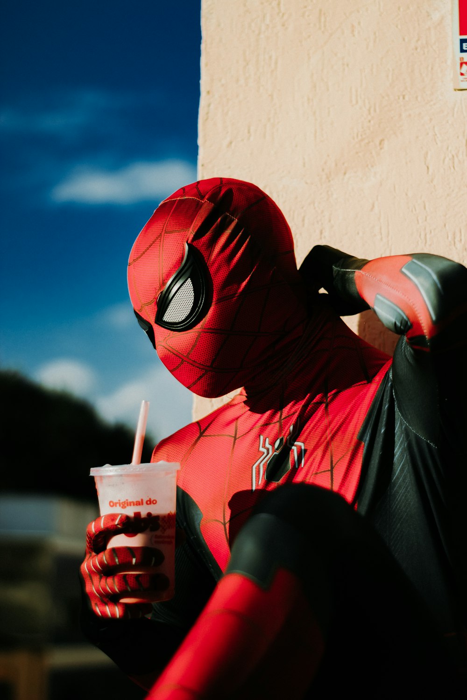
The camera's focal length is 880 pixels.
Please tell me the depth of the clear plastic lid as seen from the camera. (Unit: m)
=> The clear plastic lid appears at a camera distance of 0.912m.
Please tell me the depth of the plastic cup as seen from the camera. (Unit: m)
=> The plastic cup appears at a camera distance of 0.914m.
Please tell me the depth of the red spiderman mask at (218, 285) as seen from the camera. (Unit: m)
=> The red spiderman mask at (218, 285) appears at a camera distance of 0.944m.
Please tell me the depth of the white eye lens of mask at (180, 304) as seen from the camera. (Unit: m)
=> The white eye lens of mask at (180, 304) appears at a camera distance of 0.949m.
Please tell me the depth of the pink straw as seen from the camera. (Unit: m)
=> The pink straw appears at a camera distance of 0.972m.
